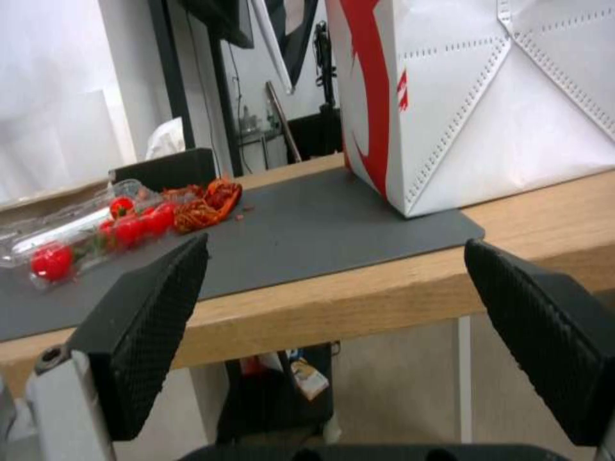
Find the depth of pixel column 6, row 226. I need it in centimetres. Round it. 47 cm
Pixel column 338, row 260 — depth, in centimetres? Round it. 22 cm
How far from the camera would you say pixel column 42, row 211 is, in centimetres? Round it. 50 cm
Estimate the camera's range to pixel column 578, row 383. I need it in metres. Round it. 0.07 m
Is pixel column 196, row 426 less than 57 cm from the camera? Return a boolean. False
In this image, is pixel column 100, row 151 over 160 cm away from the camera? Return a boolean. False
